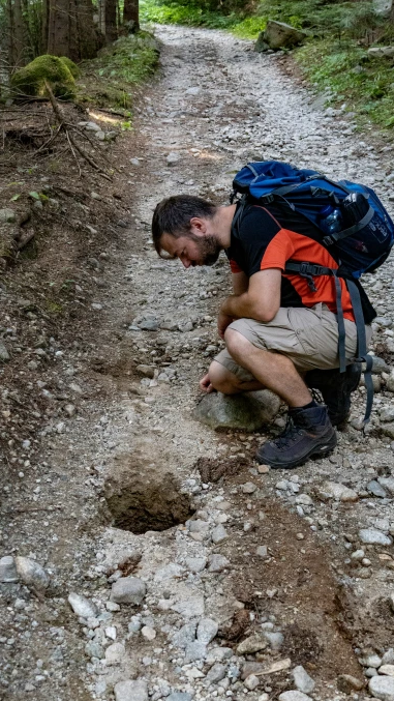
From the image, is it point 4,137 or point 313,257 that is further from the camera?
point 4,137

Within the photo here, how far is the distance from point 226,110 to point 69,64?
323 centimetres

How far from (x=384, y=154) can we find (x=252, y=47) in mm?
11129

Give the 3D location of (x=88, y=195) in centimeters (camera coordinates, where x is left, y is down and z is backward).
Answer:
(123, -175, -722)

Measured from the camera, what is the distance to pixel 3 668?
256 cm

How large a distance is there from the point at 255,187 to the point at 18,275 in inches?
100

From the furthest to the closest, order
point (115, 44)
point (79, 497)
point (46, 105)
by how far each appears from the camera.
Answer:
point (115, 44), point (46, 105), point (79, 497)

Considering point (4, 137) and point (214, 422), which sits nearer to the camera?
point (214, 422)

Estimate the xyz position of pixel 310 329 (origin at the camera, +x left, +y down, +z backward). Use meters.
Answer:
(-0.63, -0.12, -3.61)

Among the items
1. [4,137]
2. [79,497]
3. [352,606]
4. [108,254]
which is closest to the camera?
[352,606]

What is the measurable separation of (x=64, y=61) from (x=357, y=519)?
1109 cm

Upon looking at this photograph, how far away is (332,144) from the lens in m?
9.54

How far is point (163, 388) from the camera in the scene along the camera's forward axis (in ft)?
15.2

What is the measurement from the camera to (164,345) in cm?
520

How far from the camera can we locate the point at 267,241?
337 cm

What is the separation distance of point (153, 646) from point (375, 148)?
7.95 m

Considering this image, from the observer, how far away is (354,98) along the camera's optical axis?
11.1 m

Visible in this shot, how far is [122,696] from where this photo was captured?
2.54m

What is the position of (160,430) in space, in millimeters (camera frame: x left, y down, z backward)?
(234, 515, -4147)

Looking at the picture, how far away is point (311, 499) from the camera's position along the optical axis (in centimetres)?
351

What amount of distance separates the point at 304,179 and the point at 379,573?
2.08m

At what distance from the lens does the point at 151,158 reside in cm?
938
